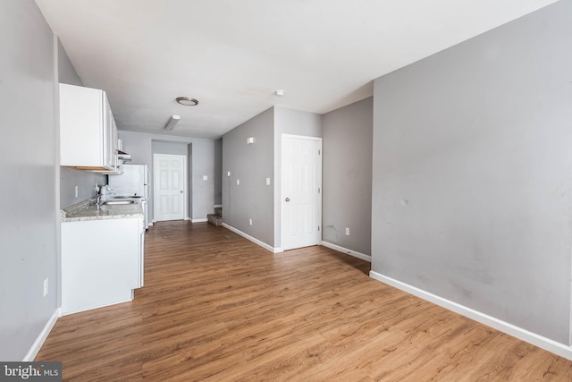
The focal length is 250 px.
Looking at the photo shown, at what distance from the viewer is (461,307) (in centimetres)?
227

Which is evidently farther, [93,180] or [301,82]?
[93,180]

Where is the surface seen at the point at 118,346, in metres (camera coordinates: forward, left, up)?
(1.82, 1.24, -1.15)

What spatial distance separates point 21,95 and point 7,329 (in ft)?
4.50

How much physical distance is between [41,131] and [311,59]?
2.39m

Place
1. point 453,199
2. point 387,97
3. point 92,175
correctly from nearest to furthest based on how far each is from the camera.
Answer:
point 453,199 < point 387,97 < point 92,175

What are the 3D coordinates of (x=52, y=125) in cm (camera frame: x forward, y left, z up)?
(205, 195, 54)

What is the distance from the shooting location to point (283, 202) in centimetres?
423

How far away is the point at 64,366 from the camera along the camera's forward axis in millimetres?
1612

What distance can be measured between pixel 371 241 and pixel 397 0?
269 cm

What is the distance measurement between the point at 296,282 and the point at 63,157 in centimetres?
266

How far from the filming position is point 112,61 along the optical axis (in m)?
2.59

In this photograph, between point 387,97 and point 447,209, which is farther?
point 387,97

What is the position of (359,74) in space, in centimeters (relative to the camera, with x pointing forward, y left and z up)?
(290, -87, 137)

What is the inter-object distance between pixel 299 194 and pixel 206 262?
6.23ft

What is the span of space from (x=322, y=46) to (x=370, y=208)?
2.35m

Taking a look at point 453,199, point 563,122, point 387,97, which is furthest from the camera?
point 387,97

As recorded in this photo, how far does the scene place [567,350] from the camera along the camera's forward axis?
1.72m

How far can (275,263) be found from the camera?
3.67m

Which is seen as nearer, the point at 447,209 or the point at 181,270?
the point at 447,209

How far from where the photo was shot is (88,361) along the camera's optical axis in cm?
166

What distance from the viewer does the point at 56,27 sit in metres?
2.02

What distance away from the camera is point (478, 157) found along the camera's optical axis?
2.14 metres
